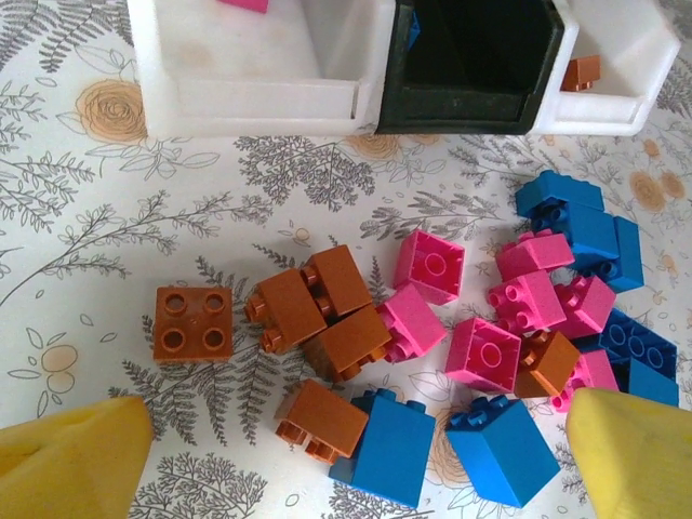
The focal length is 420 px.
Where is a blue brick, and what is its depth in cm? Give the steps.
Location: (501, 448)
Edge pixels: (466, 471), (538, 430)
Span in the image = sqrt((538 - 466)^2 + (471 - 430)^2) = 83 px
Physical span ≈ 4.2 cm
Distance = focal length * physical span / span in the image = 420 * 4.2 / 83 = 21.3 cm
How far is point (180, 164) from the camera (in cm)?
22.3
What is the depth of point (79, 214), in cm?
19.8
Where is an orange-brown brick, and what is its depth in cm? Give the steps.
Location: (193, 324)
Edge pixels: (155, 324), (231, 324)
Span in the image = 231 - 155 = 76 px
Physical span ≈ 3.1 cm
Distance = focal length * physical span / span in the image = 420 * 3.1 / 76 = 17.1 cm
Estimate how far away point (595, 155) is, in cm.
35.6
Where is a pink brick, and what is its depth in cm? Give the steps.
Location: (430, 262)
Edge pixels: (398, 257), (460, 278)
Span in the image = sqrt((460 - 398)^2 + (278 - 257)^2) = 65 px
Physical span ≈ 3.6 cm
Distance = focal length * physical span / span in the image = 420 * 3.6 / 65 = 23.3 cm
